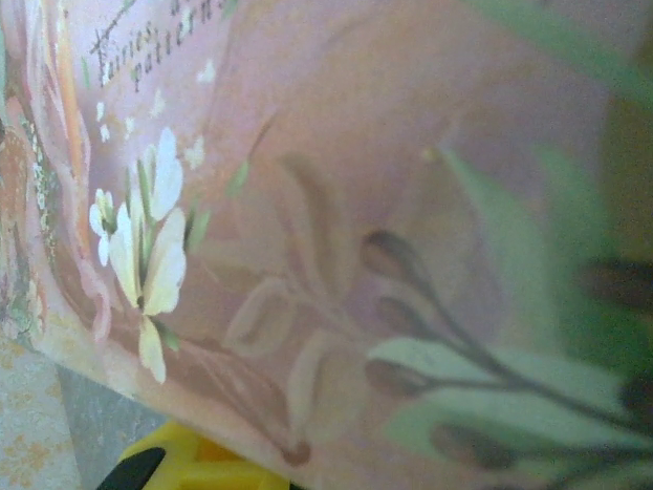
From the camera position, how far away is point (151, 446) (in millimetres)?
63

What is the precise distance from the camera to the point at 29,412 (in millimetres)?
512

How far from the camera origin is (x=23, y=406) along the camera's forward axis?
511mm

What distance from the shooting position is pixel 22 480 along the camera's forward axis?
482 millimetres

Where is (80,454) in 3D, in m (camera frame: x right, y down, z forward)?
(-0.257, 0.218, 0.425)

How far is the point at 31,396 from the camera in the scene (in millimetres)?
520

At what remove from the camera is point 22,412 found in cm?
50.8

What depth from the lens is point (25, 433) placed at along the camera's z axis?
1.643 ft

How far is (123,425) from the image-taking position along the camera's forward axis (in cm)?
32.3

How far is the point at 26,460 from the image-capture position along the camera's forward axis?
0.491 meters
